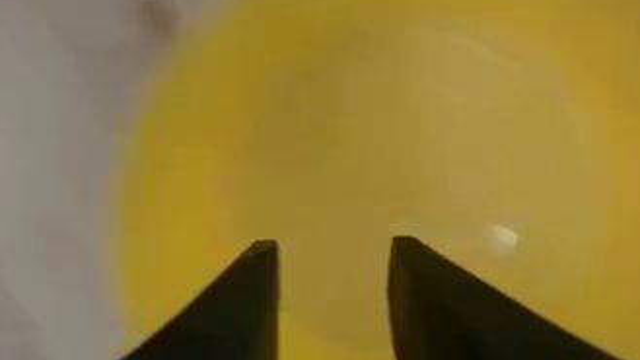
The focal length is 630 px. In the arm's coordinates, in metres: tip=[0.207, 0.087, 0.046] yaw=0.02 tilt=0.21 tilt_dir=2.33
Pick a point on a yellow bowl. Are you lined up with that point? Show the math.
Yellow bowl: pixel (450, 172)
Going straight down, the gripper lands at: (339, 190)
Gap right in the image ≈ 0.027 m
Gap up in the image ≈ 0.005 m
Image right, in the arm's axes = (cos(yaw), sin(yaw)) = (cos(0.02), sin(0.02)) = (1.000, 0.020)
Image up, in the arm's axes = (-sin(yaw), cos(yaw)) = (-0.020, 1.000)
Move = gap right * image right + gap up * image up = 0.027 * (1.000, 0.020) + 0.005 * (-0.020, 1.000) = (0.027, 0.006) m
Goal = tip + move = (0.207, 0.087) + (0.027, 0.006) = (0.234, 0.093) m
Length of the move = sqrt(0.027^2 + 0.006^2) = 0.028 m
Lined up (within 0.02 m)? 0.028 >= 0.02, so no
